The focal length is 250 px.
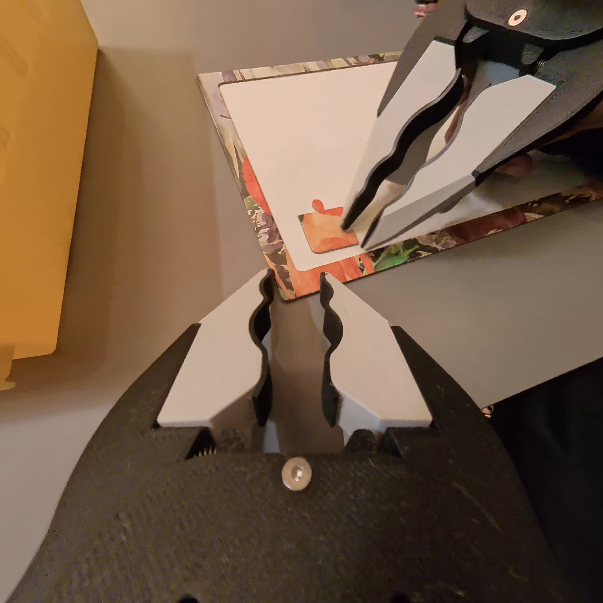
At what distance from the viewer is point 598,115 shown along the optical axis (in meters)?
0.138

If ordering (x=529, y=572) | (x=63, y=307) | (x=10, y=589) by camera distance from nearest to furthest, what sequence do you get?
1. (x=529, y=572)
2. (x=10, y=589)
3. (x=63, y=307)

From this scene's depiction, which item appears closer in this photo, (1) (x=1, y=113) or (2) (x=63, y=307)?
(1) (x=1, y=113)

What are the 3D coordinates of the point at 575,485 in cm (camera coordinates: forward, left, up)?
(14.9, -16.1, -10.8)

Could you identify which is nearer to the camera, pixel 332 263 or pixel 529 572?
pixel 529 572

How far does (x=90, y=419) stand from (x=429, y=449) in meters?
0.149

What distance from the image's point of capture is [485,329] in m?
0.161

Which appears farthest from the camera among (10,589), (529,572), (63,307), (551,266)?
(551,266)

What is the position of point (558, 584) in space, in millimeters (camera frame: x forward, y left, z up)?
(41, -41, -46)

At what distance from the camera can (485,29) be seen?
0.119 meters

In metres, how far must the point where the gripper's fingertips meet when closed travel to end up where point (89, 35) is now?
0.260

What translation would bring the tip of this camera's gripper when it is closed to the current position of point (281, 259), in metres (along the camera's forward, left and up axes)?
(0.011, 0.013, 0.012)

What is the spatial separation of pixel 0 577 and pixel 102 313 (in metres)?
0.111

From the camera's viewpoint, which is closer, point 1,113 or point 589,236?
point 1,113

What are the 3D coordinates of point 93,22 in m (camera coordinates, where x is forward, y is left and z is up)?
(0.228, 0.187, 0.251)

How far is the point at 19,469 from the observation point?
4.46 inches

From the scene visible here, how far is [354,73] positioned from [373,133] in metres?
0.150

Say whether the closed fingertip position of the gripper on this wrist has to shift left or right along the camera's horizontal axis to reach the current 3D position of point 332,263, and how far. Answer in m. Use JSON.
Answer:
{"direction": "right", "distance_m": 0.020}

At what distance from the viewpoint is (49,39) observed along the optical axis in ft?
0.481

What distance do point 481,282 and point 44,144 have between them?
271 mm

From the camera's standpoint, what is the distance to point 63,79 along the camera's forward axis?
0.514 feet

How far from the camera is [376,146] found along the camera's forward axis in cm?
14.7

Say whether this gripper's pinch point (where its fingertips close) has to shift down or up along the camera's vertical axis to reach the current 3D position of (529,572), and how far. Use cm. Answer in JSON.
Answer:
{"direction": "down", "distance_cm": 5.7}

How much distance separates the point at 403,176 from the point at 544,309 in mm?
131

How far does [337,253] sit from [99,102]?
0.717ft

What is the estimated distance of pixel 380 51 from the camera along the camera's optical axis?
256 mm

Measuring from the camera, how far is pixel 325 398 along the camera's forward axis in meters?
0.131
